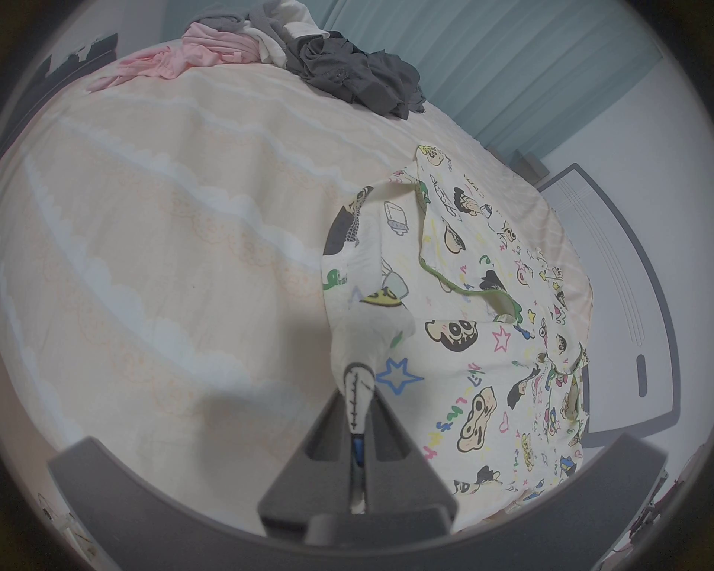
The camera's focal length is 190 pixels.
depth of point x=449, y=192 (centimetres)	23
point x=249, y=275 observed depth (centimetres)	9
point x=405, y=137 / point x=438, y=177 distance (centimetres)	10
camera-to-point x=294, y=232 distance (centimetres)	11
